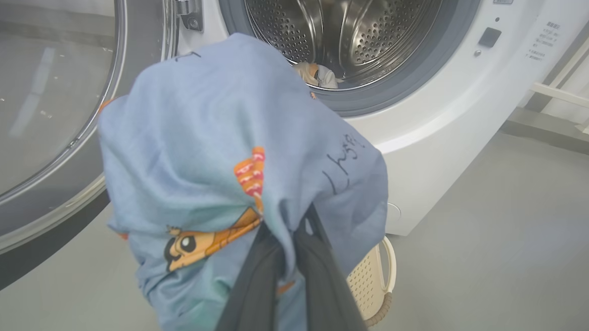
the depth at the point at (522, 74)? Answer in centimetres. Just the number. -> 31.3
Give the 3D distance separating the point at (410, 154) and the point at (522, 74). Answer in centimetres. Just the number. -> 18.5
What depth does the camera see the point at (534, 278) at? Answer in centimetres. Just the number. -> 57.7
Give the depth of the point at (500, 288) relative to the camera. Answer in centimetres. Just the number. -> 54.3
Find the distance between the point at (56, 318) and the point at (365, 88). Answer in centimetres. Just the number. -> 60.7
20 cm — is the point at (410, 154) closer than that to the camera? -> no
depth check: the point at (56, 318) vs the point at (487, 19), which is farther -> point at (56, 318)
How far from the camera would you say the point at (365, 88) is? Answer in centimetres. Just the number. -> 38.1
